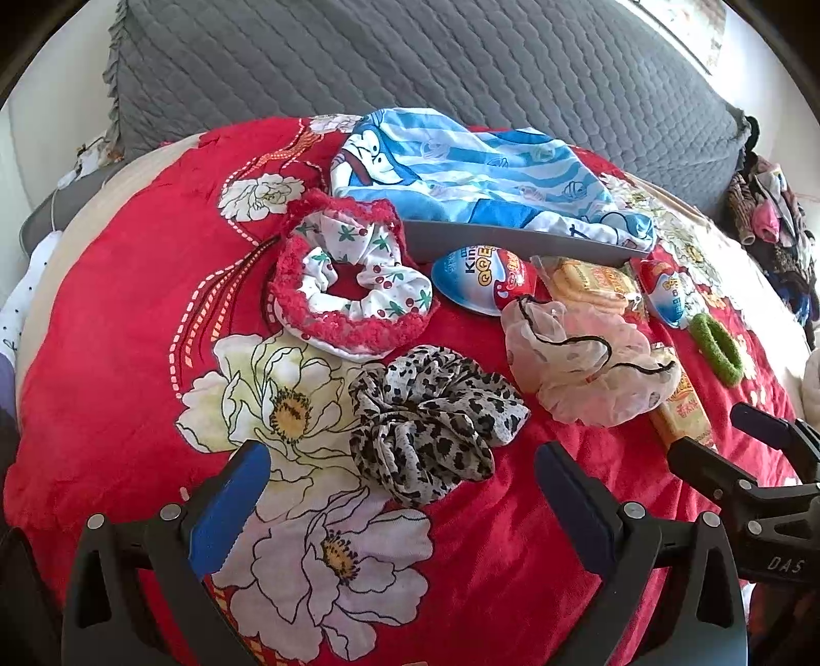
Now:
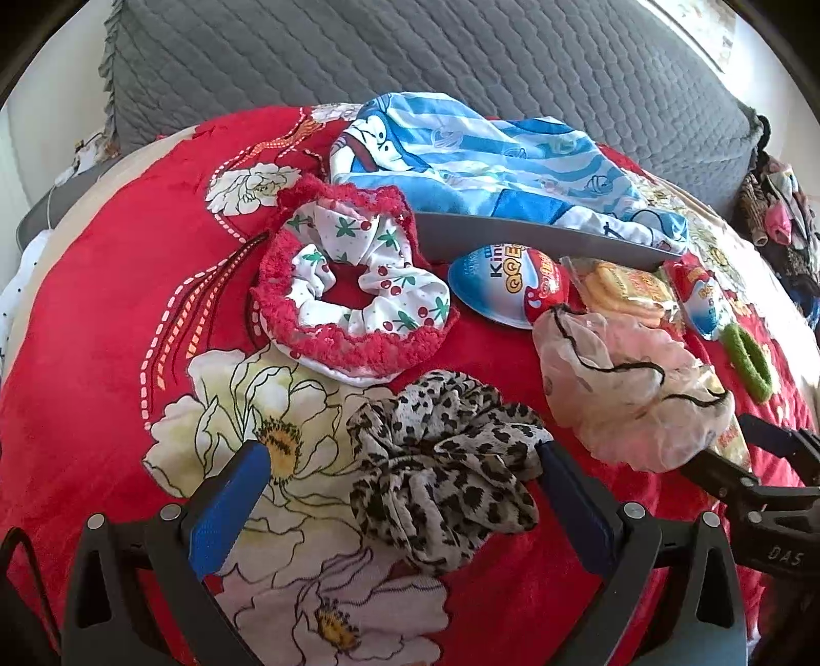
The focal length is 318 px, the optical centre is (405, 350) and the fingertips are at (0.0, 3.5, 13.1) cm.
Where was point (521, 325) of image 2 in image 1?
[492, 312]
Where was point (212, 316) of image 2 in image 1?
[232, 307]
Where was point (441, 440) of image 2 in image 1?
[423, 401]
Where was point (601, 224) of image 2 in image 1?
[567, 226]
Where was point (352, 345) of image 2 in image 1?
[352, 328]
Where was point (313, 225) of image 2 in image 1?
[319, 231]
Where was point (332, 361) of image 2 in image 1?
[336, 341]
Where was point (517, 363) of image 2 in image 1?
[487, 342]
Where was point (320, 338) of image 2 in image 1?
[327, 322]
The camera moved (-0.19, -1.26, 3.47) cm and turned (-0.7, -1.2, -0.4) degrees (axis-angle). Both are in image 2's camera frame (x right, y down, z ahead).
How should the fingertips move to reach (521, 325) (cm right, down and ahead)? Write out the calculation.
Same point in image 1: (492, 312)
Lens distortion: too large to triangulate
Estimated depth ≈ 16.2 cm
Right of the camera ≈ 6.2 cm
Down from the camera ≈ -1.4 cm
From the fingertips = (right, down, depth) − fingertips = (6.2, -1.4, 16.2) − (0.0, 3.5, 13.1) = (6.2, -4.9, 3.1) cm
If I closed now, would that point be between the fingertips? no
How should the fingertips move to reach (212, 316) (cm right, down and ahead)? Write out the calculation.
Same point in image 1: (232, 307)
Lens distortion: too large to triangulate
Estimated depth ≈ 15.5 cm
Right of the camera ≈ -10.9 cm
Down from the camera ≈ -2.0 cm
From the fingertips = (right, down, depth) − fingertips = (-10.9, -2.0, 15.5) − (0.0, 3.5, 13.1) = (-10.9, -5.5, 2.4) cm
If I closed now, would that point be between the fingertips? no
